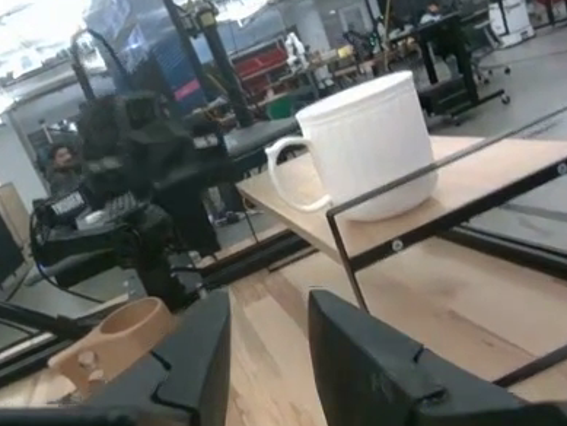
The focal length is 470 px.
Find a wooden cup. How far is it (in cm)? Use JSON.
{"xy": [139, 324], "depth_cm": 57.0}
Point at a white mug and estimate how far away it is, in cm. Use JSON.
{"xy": [365, 140], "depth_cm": 31.9}
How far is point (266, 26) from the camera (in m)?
4.54
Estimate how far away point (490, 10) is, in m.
4.88
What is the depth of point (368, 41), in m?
4.50
